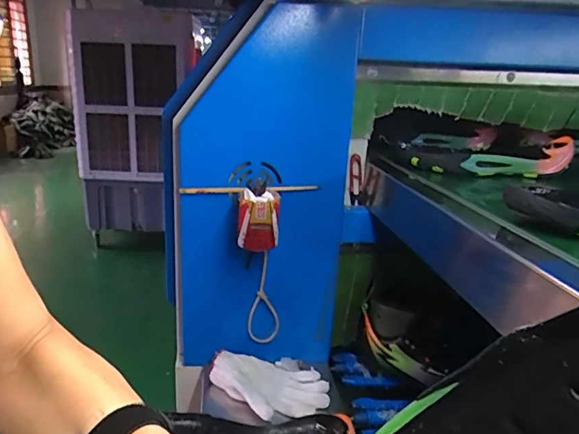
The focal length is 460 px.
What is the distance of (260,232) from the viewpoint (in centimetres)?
71.7

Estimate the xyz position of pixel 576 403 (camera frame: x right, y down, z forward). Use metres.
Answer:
(0.093, 0.060, 0.157)

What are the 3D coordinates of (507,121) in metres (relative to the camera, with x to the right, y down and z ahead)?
(0.406, -0.178, 0.894)

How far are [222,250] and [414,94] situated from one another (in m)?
0.432

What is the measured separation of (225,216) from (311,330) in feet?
0.919

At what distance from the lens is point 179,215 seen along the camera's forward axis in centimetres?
79.8

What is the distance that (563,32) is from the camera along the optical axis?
2.929 ft

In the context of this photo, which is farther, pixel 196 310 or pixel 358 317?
pixel 358 317

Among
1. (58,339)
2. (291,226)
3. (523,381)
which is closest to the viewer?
(523,381)

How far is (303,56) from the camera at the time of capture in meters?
0.735

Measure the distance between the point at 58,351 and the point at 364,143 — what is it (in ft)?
2.065

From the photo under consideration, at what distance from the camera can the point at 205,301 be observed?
2.740ft

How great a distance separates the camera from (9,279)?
279 mm

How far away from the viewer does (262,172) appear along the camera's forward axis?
2.541 ft

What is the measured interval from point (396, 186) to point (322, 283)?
0.254 m

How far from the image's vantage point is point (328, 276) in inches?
33.73

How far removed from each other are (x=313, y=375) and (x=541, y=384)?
691 millimetres

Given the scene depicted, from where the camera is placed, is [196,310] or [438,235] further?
[196,310]

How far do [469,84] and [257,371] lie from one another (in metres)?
0.608

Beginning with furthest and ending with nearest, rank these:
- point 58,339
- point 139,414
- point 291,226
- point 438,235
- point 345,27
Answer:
point 291,226
point 345,27
point 438,235
point 58,339
point 139,414

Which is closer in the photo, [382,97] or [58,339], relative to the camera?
[58,339]

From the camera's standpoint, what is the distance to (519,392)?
0.167 meters

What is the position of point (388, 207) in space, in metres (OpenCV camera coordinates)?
(0.155, -0.016, 0.744)
